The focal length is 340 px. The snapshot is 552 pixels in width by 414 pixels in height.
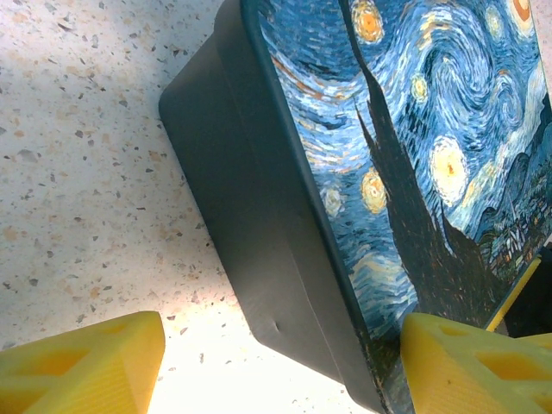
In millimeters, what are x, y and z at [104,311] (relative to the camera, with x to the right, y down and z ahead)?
(-61, 37, 118)

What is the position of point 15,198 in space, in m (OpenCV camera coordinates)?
(-0.083, -0.002, 0.106)

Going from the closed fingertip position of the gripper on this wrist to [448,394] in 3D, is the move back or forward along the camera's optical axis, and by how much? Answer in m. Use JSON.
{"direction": "back", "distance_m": 0.025}

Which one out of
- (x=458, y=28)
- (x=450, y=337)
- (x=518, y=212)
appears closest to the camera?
(x=450, y=337)

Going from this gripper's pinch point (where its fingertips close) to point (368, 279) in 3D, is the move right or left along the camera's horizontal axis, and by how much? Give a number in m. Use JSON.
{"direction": "right", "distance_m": 0.023}

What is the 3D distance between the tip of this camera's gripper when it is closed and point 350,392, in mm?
27

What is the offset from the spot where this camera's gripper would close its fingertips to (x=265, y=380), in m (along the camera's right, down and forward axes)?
(-0.006, 0.046, 0.060)

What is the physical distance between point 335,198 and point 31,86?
4.19 inches

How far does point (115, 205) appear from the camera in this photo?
0.401 feet

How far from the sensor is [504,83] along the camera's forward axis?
14.2cm

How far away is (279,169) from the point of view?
0.263 ft

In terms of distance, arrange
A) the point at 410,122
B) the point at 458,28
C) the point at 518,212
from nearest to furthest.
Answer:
the point at 410,122, the point at 458,28, the point at 518,212

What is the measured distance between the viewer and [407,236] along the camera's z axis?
0.318 ft

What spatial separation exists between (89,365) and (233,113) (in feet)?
0.22

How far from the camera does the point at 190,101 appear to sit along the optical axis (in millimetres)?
108

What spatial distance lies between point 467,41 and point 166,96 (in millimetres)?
114

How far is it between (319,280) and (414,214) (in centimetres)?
3.7

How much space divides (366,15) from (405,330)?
3.39 inches

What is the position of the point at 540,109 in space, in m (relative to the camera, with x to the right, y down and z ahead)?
(0.131, -0.048, 0.164)

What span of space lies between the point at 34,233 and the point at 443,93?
14.4 cm

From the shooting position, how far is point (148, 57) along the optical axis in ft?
0.43

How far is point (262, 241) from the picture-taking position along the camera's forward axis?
108 mm

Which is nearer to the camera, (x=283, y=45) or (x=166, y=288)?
(x=283, y=45)

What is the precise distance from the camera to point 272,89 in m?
0.07

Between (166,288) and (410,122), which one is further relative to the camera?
(166,288)

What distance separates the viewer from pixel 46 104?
11.2 centimetres

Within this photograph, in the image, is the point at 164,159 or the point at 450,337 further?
the point at 164,159
